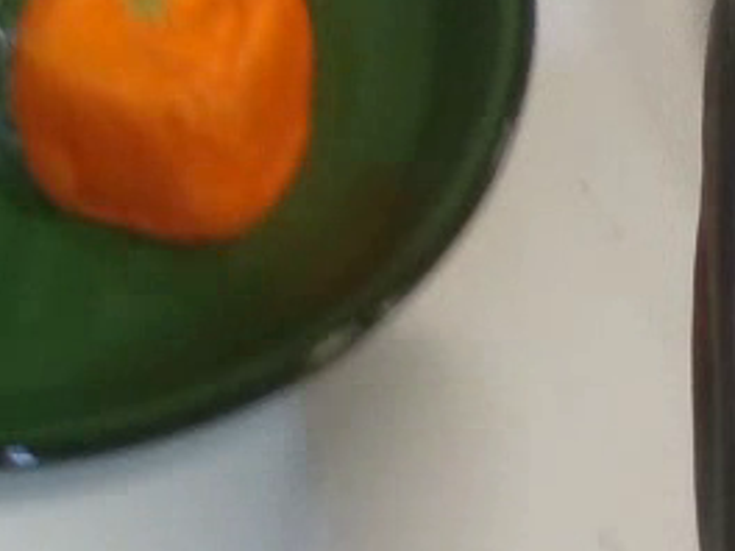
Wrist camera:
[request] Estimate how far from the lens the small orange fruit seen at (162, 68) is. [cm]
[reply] 33.6 centimeters
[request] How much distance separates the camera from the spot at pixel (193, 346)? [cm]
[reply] 35.5 centimeters
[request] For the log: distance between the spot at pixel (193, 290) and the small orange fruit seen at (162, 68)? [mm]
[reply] 51 millimeters
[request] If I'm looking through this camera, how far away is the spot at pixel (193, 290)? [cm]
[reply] 36.3 centimeters
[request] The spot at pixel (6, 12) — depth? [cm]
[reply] 39.2 centimeters
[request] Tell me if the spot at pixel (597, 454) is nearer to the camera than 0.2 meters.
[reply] no
